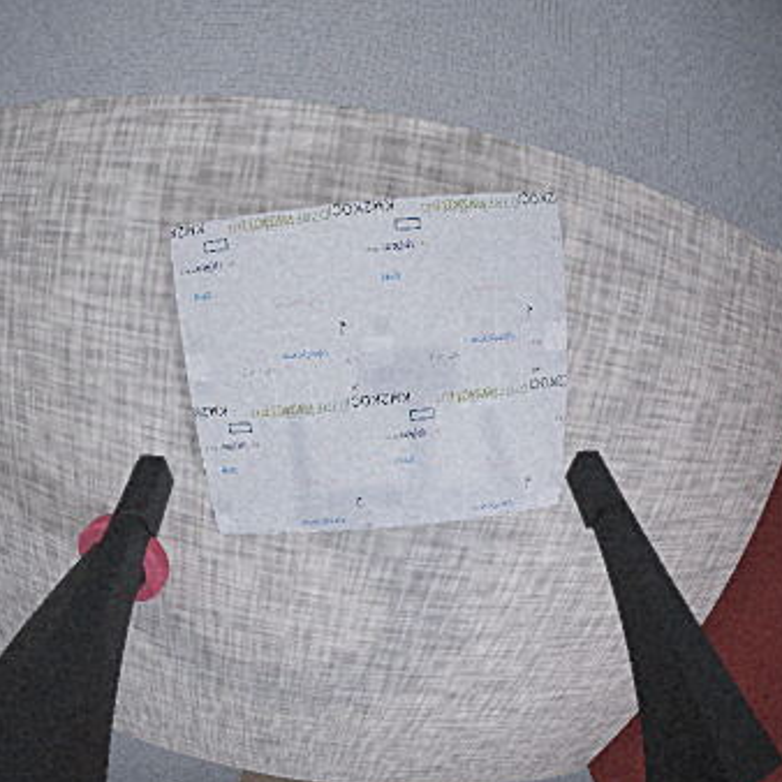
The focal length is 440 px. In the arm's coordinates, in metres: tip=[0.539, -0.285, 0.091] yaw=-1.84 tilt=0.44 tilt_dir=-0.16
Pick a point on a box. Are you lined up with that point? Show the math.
Box: pixel (375, 359)
Going straight down, the gripper lands at: (367, 354)
Offset right in the picture ≈ 0.005 m
Offset up in the picture ≈ -0.003 m
Picture right, in the arm's axes = (cos(yaw), sin(yaw)) = (cos(-1.84), sin(-1.84)) = (-0.266, -0.964)
Picture up, in the arm's axes = (-sin(yaw), cos(yaw)) = (0.964, -0.266)
Move = offset right × picture right + offset up × picture up = 0.005 × (-0.266, -0.964) + (-0.003) × (0.964, -0.266) = (-0.004, -0.004) m
Target = tip + move = (0.539, -0.285) + (-0.004, -0.004) = (0.535, -0.289) m
Length of the move = √((-0.004)² + (-0.004)²) = 0.006 m
Lined up (within 0.02 m)? 0.006 < 0.02, so yes
